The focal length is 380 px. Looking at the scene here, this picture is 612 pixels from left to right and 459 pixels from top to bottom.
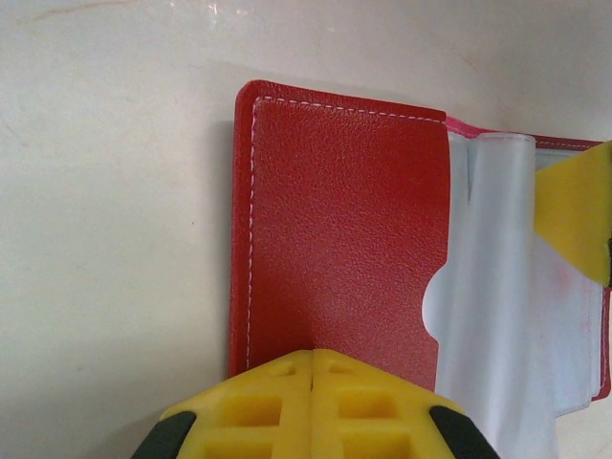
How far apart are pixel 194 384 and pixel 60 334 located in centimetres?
2.9

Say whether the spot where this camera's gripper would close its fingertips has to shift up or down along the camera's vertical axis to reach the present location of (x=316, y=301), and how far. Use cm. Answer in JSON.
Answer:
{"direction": "up", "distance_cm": 1.8}

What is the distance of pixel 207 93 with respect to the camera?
82 millimetres

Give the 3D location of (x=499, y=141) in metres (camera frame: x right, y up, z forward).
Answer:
(0.058, 0.026, 0.112)

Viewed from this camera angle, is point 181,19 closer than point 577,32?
Yes

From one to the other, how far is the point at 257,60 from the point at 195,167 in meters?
0.03

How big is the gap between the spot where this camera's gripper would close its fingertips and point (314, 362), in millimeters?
13

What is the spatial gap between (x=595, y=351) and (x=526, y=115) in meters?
0.10

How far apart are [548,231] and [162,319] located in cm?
10.7

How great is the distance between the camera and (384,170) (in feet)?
0.31

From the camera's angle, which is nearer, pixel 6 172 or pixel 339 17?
pixel 6 172

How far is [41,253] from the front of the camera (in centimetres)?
6.9

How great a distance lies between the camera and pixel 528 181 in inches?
4.43

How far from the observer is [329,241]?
0.09 meters

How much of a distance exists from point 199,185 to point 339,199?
33mm

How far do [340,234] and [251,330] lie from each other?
0.100 feet

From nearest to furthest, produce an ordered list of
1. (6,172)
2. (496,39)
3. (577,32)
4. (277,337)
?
(6,172) → (277,337) → (496,39) → (577,32)

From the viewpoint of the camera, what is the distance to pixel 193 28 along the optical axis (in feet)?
0.26

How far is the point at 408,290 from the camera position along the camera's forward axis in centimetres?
10.1

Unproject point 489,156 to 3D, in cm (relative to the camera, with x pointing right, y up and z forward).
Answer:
(5.5, 2.2, 11.2)

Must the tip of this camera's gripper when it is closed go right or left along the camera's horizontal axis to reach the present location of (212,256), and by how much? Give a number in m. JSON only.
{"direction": "left", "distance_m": 0.023}

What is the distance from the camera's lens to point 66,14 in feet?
0.23

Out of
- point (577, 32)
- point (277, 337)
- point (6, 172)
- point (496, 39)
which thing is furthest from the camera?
point (577, 32)

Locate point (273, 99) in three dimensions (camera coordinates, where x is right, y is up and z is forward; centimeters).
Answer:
(-0.7, 2.8, 8.3)

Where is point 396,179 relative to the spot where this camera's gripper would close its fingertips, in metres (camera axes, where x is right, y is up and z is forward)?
(0.021, 0.048, 0.003)

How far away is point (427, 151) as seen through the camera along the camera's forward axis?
0.10 meters
